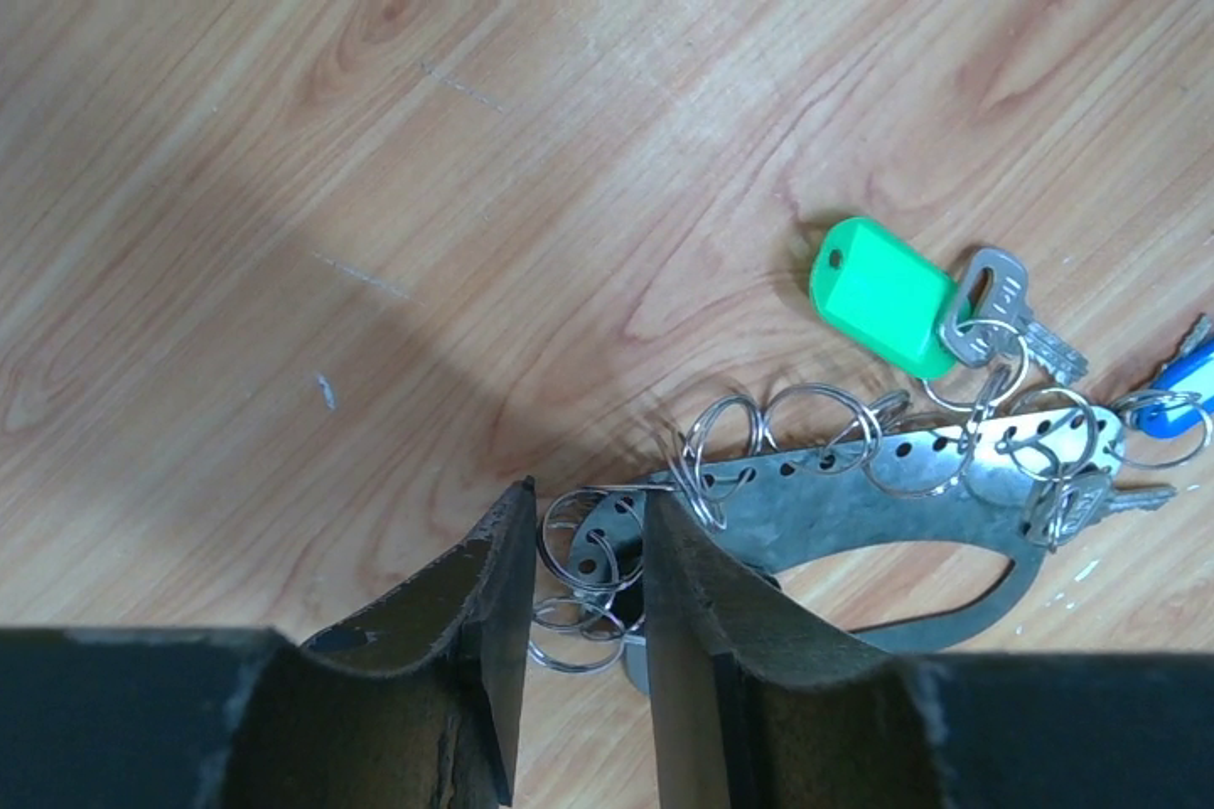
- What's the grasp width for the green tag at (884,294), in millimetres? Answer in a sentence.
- A gripper closing on the green tag at (884,294) needs an opening of about 21 millimetres.
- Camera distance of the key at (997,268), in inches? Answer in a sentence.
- In camera coordinates, the key at (997,268) has a depth of 6.2 inches.
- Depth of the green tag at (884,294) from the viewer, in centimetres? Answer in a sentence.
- The estimated depth of the green tag at (884,294) from the camera is 14.6 centimetres.
